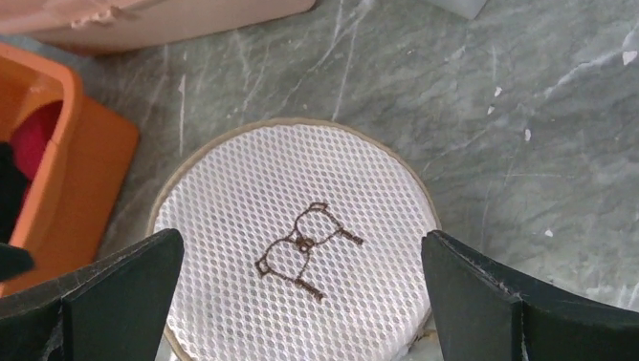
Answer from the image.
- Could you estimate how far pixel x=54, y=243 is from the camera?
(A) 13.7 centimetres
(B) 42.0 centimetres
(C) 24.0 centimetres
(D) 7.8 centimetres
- B
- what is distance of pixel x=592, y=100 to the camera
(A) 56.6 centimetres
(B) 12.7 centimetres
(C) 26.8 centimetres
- C
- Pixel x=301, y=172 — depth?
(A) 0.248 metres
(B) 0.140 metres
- A
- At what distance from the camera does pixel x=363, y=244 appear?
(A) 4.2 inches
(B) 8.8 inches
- B
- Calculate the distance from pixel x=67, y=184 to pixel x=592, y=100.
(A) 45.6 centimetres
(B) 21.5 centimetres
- A
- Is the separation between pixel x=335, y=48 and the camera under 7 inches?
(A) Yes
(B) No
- B
